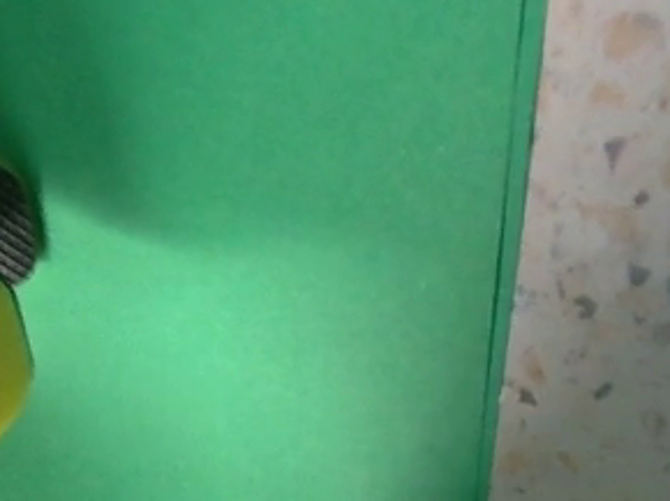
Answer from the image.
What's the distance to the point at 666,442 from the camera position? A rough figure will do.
I'd estimate 7cm.
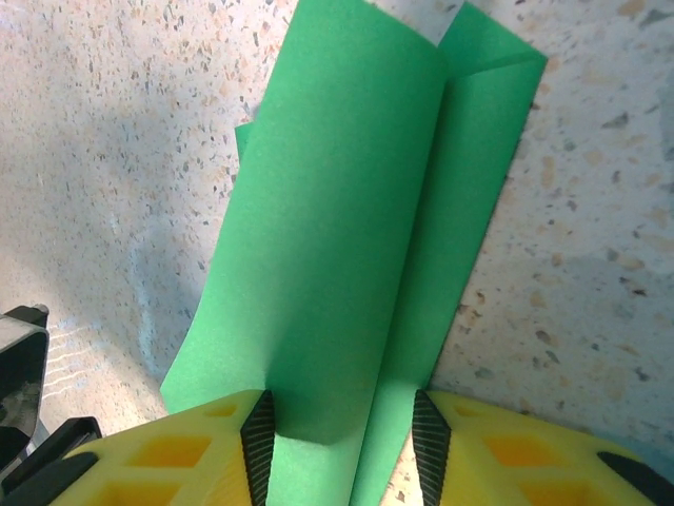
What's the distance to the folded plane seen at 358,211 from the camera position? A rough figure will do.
I'd estimate 7cm.
